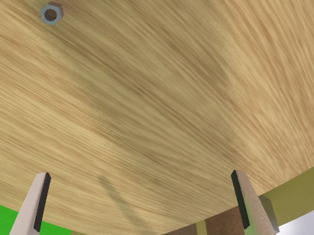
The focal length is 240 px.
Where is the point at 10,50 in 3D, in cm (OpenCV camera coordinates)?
(-7.8, -3.6, 10.7)

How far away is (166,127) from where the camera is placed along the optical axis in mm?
159

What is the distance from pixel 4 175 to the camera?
0.636ft

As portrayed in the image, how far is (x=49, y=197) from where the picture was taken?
22.6cm

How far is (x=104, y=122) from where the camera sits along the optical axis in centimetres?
15.1

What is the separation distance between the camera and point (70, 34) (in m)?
0.106

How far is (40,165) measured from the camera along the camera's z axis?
18.2 centimetres

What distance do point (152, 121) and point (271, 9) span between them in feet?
0.324

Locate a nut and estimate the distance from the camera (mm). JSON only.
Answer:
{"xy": [49, 18], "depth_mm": 96}

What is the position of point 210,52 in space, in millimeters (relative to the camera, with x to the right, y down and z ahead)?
(29, -34, 120)

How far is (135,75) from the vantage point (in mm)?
128

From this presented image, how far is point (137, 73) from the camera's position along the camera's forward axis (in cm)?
12.7

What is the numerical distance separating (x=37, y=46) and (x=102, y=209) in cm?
20.3
